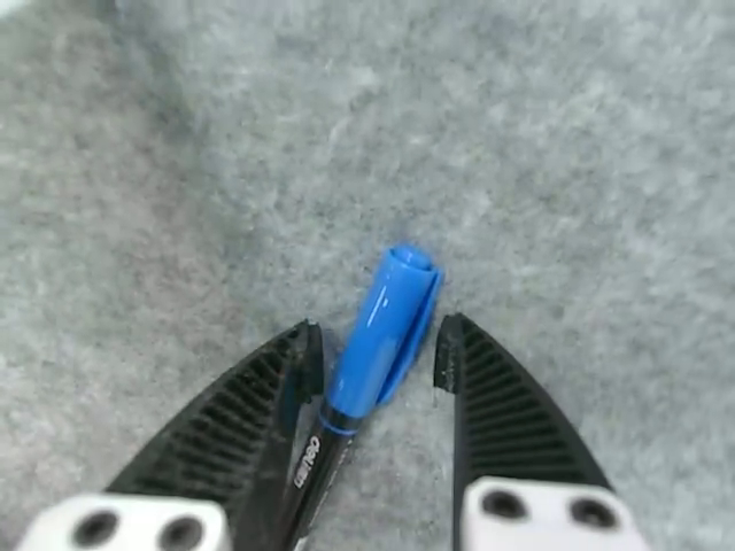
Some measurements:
Give me the range from the camera to the point at x=647, y=432. Measure in cm.
12.5 cm

Judging from the image, how far is the point at x=199, y=257 from the point at x=647, y=432? Measure in cm.
11.3 cm

Can you tell me which is farther away, the point at x=121, y=224 or the point at x=423, y=521?
the point at x=423, y=521

Guess how far the point at x=309, y=32 is from the lens. Measure in cm.
10.2 cm

I want to know how far the point at x=457, y=125 is from the camera. Measure in cm.
10.6 cm

what depth is the point at x=106, y=242 at
Measure in cm.
11.8 cm

How far back from the lens is the point at x=199, y=257? Measure in cm.
11.8 cm

